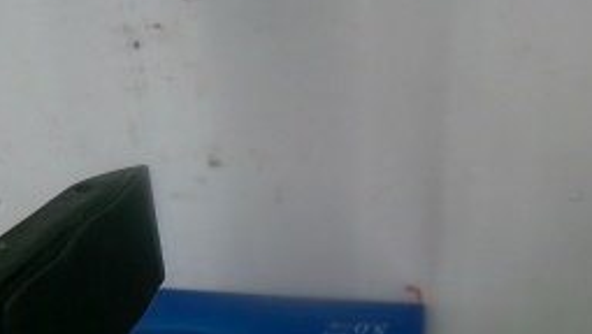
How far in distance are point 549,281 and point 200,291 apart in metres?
0.205

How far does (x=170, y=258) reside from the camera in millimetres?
320

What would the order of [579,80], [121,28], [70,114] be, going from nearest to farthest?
1. [579,80]
2. [121,28]
3. [70,114]

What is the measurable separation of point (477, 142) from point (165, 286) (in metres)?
0.209

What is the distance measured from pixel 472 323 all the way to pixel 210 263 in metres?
0.159

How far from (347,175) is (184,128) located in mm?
95

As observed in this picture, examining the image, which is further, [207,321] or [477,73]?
[207,321]

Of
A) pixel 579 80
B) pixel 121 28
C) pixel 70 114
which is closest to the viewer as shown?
pixel 579 80

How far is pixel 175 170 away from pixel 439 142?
0.152 m

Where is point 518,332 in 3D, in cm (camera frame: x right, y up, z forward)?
(12.6, -9.4, 27.2)

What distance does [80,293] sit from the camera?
0.239 ft

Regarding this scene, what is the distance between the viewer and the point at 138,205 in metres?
0.087

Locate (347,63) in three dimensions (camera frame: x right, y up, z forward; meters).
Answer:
(0.027, 0.053, 0.255)

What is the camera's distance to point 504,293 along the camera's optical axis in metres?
0.267

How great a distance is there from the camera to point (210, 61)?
0.275 m

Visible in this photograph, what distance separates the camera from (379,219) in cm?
27.5

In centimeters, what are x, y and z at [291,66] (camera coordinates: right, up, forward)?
(-0.2, 5.3, 26.4)

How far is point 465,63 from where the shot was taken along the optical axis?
0.239 m

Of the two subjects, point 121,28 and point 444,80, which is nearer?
point 444,80

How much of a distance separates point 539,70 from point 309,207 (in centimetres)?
14.0

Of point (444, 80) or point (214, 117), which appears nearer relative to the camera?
point (444, 80)

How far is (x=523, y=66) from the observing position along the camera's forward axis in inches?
9.14

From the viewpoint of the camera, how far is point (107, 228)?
0.079m
